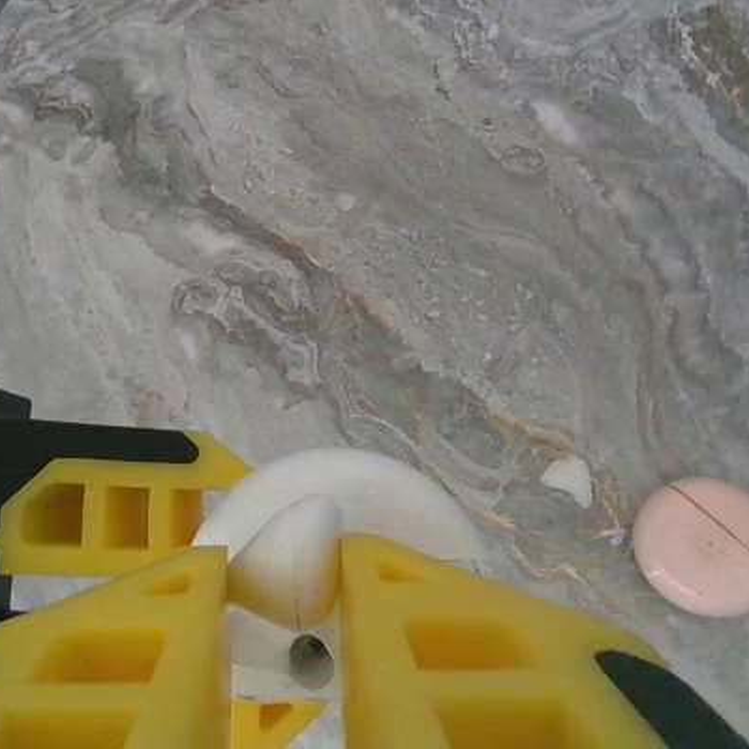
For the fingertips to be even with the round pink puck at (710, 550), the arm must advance 13.1 centimetres.
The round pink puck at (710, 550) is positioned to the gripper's right.
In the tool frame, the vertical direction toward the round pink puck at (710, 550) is down.
